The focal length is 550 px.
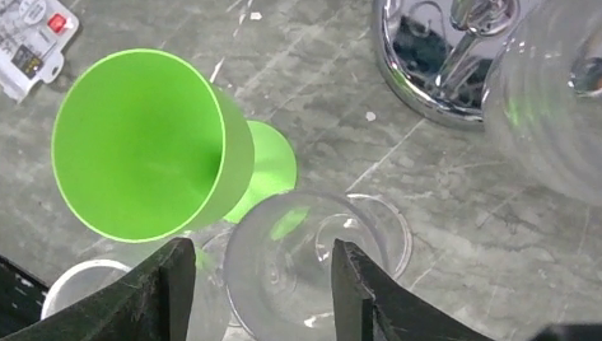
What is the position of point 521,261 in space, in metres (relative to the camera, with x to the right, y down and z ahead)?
(0.142, 0.059, 0.358)

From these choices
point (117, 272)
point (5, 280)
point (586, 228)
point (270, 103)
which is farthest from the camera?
point (5, 280)

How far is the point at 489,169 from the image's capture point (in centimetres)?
36.6

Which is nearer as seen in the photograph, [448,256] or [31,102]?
[448,256]

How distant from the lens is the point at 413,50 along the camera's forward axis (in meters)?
0.36

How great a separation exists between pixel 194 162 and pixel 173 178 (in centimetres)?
2.3

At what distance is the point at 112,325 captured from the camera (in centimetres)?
8.3

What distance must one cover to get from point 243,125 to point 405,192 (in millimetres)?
152

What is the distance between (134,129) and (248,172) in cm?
6.7

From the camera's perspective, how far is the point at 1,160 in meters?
0.44

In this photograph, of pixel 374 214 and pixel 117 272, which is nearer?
pixel 117 272

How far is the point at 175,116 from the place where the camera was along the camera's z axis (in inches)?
11.83

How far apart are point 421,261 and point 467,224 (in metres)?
0.04

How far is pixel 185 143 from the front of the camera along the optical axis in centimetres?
32.4

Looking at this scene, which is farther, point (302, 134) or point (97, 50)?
point (97, 50)

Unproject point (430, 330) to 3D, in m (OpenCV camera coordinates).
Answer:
(0.019, 0.024, 0.082)

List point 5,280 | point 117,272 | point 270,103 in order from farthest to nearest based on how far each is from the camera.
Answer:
point 5,280 > point 270,103 > point 117,272

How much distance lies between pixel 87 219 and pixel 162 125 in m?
0.08

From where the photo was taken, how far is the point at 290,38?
39.8 cm

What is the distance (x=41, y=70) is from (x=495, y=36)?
33.8 cm

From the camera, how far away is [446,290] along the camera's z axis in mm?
366

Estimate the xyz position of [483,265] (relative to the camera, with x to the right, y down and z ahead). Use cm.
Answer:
(11.8, 6.2, 36.3)

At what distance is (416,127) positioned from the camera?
1.236 ft
